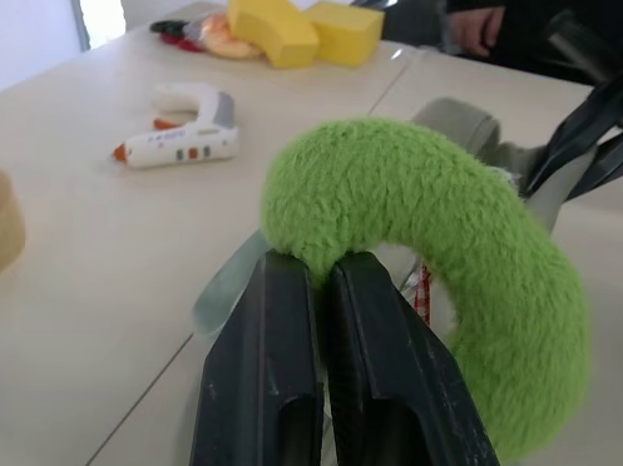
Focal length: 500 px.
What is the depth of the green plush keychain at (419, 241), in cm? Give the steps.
True size ≈ 6.9 cm
Edges: (304, 134), (582, 393)
Apparent size = √((582 - 304)² + (393 - 134)²) = 380 px
Distance = focal length × true size / apparent size = 500 × 6.9 / 380 = 9.1 cm
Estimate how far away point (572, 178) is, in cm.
22.0
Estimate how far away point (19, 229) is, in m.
0.368
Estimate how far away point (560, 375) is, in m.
0.087
